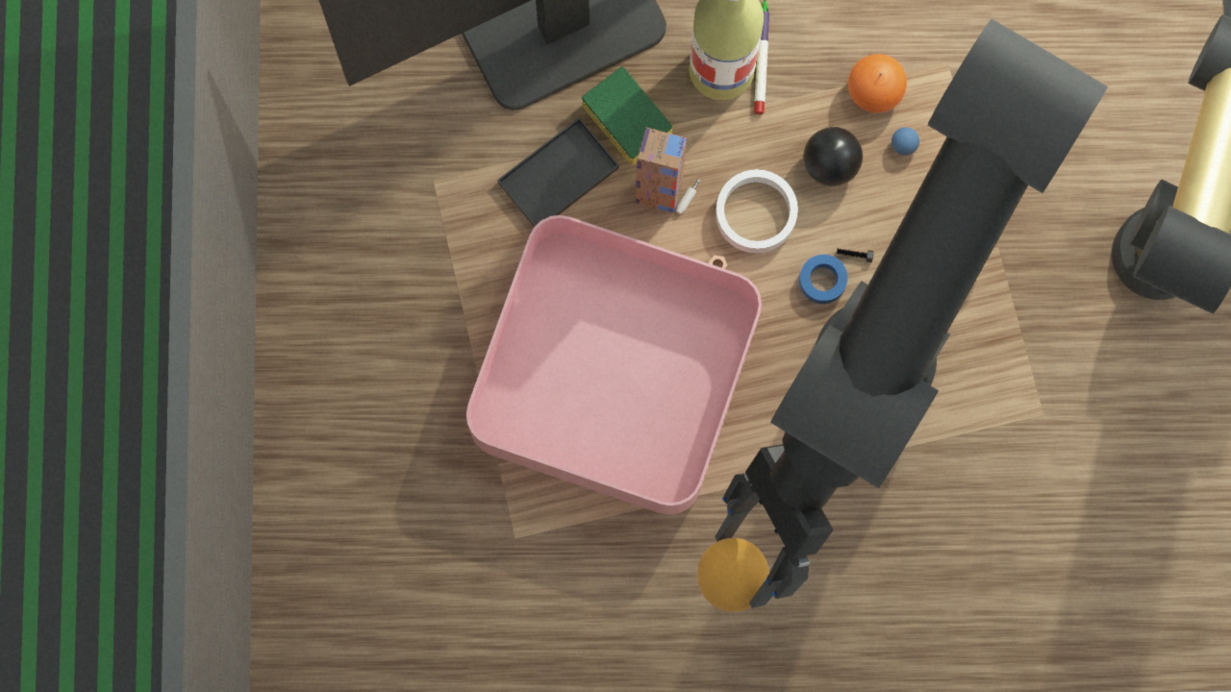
1. Find the real distance, not the image one, between the bolt at [857, 254] and the surface at [1048, 86]. In meters, please.
0.81
2. Check whether the distance from the camera to the bolt at [857, 254] is below 5 meters. Reply YES or NO.
YES.
3. Let me know the depth of the tray at [558, 173]. In meters, please.
2.95
4. What's the depth of the sponge at [623, 112] in this frame, in meters?
2.93
5. What depth does the camera see the surface at [823, 156] at, in meters?
2.89
6. Depth reading at the surface at [691, 138], in meters?
2.96
